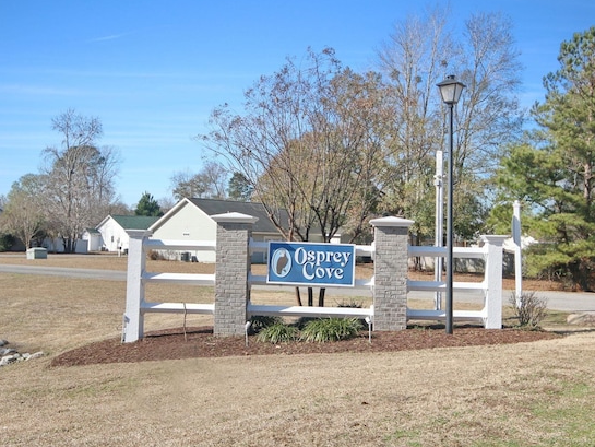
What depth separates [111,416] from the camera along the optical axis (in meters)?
6.02

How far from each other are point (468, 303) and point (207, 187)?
194 ft

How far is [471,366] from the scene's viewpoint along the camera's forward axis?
712 centimetres

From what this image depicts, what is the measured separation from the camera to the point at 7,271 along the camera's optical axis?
1140 inches

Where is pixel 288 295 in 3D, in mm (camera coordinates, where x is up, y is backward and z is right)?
(-2308, -20150, -282)

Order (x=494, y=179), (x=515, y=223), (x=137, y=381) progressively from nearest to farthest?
(x=137, y=381), (x=515, y=223), (x=494, y=179)

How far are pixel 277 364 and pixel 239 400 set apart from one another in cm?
185

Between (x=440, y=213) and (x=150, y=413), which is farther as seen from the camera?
(x=440, y=213)

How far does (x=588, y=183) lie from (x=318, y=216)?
58.2ft

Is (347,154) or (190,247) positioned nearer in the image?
(190,247)

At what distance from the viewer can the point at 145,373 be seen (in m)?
8.05

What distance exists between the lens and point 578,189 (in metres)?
26.8

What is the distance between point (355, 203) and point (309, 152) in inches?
83.2

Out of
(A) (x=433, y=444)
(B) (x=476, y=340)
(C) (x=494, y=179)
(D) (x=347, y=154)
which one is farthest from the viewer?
(C) (x=494, y=179)

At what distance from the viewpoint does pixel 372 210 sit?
85.6ft

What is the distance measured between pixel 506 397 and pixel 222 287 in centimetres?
526

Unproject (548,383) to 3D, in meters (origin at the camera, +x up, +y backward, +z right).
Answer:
(-1.58, -6.30, 2.48)

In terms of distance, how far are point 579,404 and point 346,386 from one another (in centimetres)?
218

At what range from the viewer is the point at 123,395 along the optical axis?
23.0 feet

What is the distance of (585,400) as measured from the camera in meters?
5.78

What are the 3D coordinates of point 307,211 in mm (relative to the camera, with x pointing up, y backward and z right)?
(254, -13319, 206)

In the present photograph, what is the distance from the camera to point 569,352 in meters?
7.77

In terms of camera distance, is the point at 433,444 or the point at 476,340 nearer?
the point at 433,444
